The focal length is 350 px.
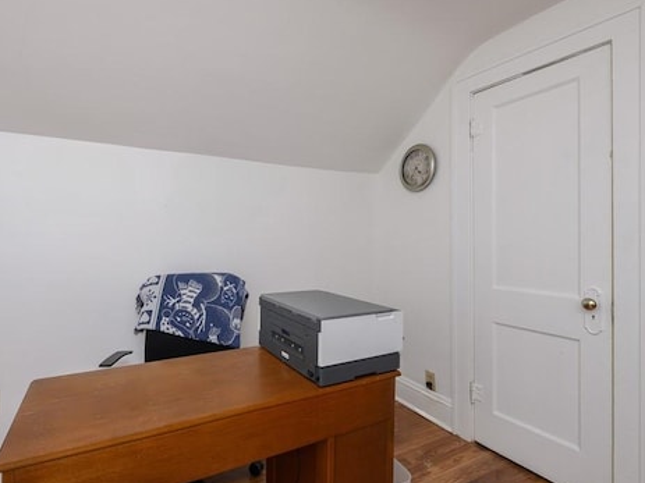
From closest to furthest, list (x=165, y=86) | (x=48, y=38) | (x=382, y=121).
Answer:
1. (x=48, y=38)
2. (x=165, y=86)
3. (x=382, y=121)

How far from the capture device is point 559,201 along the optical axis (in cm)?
185

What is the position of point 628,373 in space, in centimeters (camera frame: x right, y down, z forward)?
(129, 56, 162)

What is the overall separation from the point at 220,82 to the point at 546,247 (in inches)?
74.4

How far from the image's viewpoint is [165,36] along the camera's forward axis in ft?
5.00

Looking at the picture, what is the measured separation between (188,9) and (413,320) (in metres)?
2.31

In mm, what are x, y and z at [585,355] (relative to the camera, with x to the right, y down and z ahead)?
(1216, 535, 1766)

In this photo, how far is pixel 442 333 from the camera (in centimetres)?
239

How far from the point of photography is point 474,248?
86.6 inches

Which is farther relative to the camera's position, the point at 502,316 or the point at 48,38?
the point at 502,316

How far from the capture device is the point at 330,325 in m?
1.14

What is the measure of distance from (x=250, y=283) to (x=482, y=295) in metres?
1.44

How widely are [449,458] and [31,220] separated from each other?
8.46 ft

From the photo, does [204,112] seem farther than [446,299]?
No

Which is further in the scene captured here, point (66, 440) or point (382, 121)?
point (382, 121)

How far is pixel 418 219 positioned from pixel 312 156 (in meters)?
0.88

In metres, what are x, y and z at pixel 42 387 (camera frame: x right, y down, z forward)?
(-0.90, 0.47, 1.04)

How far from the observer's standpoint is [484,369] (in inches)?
84.9

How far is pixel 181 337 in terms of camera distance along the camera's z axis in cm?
169

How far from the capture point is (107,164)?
6.02 feet

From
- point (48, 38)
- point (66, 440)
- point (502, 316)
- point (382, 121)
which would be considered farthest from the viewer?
point (382, 121)

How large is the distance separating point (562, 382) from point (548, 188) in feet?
3.17

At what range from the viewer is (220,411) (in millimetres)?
948
